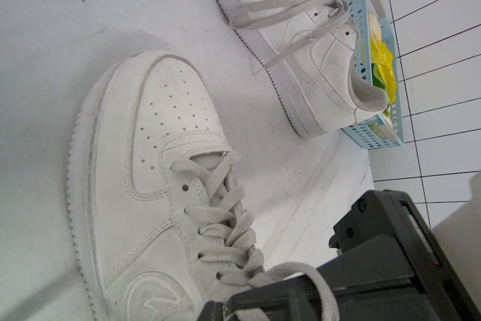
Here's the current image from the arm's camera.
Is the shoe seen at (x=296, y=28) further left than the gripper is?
No
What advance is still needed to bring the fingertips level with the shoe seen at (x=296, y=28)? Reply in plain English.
The remaining forward travel before the fingers are even with the shoe seen at (x=296, y=28) is 10 in.
